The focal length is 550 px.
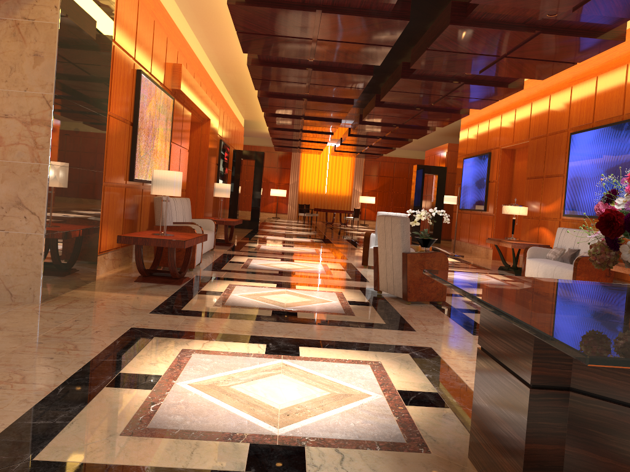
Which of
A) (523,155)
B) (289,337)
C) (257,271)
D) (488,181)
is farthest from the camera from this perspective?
(488,181)

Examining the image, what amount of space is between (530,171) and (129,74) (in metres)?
7.97

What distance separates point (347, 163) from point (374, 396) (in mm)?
26266

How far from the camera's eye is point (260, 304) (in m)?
5.37

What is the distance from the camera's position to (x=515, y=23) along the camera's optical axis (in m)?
6.53

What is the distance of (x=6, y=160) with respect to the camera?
4.61m

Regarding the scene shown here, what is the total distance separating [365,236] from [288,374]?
5.98 m

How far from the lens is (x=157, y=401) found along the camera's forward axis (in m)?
2.72

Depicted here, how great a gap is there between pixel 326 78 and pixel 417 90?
175 cm

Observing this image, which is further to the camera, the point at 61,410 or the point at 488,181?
the point at 488,181

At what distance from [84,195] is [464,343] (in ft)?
12.7

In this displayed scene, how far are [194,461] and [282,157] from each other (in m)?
27.1

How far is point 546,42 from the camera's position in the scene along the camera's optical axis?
688 centimetres

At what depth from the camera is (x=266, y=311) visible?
5047mm

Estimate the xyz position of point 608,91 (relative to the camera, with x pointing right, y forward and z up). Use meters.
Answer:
(4.57, 8.47, 1.91)

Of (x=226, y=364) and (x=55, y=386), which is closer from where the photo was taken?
(x=55, y=386)

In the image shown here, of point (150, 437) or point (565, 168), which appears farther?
point (565, 168)

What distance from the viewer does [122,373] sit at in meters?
3.09

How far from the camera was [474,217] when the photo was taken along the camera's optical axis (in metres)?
14.2

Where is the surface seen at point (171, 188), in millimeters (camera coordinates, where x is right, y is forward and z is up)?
(-1590, 6061, 288)

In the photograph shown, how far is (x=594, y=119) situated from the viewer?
8.81m

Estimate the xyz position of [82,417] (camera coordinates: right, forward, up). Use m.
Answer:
(-1.05, 2.46, -0.92)

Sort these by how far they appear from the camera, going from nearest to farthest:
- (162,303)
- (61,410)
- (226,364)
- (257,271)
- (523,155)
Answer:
(61,410)
(226,364)
(162,303)
(257,271)
(523,155)
